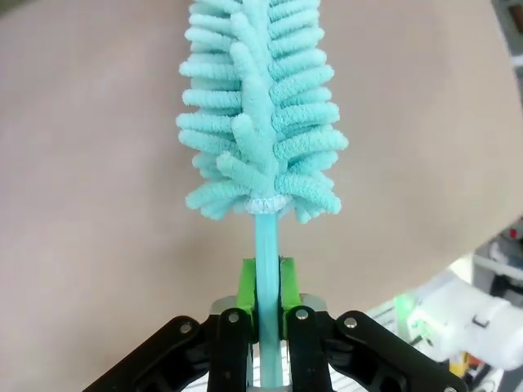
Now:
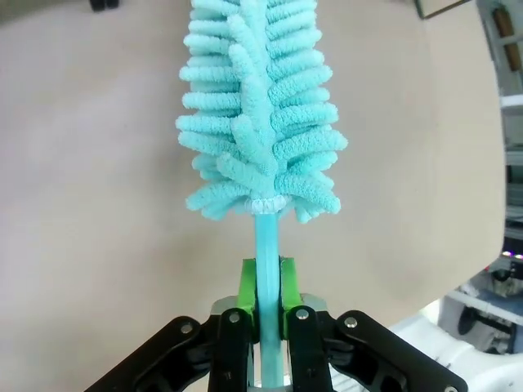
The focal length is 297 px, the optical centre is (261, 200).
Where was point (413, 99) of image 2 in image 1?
[425, 47]
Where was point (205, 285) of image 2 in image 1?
[236, 240]
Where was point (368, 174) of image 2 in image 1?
[390, 119]
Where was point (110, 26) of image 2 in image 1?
out of view
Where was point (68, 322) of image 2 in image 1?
[96, 293]
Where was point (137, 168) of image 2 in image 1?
[159, 125]
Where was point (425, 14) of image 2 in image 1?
out of view
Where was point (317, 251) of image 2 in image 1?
[347, 200]
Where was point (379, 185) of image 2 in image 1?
[402, 131]
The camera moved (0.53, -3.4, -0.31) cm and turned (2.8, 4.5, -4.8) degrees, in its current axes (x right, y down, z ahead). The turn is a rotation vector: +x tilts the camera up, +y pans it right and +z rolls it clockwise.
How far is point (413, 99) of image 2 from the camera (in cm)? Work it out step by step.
Same point in image 1: (425, 47)
Lens distortion: too large to triangulate
Estimated depth ≈ 32.8 cm
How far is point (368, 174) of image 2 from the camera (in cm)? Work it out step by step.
Same point in image 1: (390, 119)
Lens distortion: too large to triangulate
Estimated depth ≈ 31.7 cm
